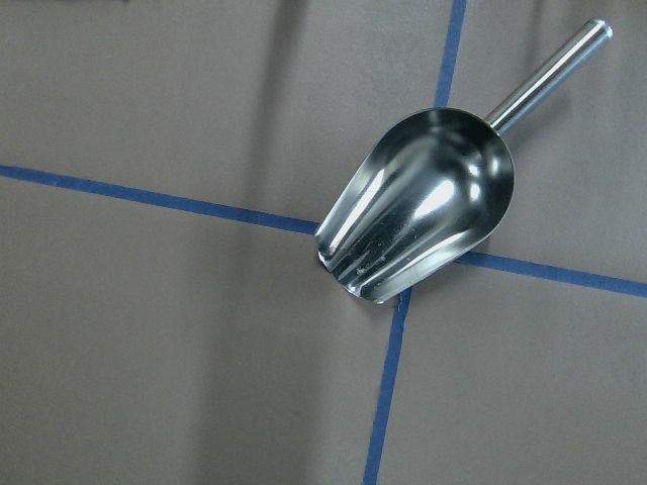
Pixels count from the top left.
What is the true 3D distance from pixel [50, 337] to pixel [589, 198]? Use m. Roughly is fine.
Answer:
0.43 m
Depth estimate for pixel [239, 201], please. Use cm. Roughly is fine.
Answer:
36 cm
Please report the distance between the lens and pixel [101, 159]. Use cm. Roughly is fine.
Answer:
37 cm
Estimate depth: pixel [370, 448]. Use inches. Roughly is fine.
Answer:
14 in
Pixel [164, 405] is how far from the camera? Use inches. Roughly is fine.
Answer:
14 in
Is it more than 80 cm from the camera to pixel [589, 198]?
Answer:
no
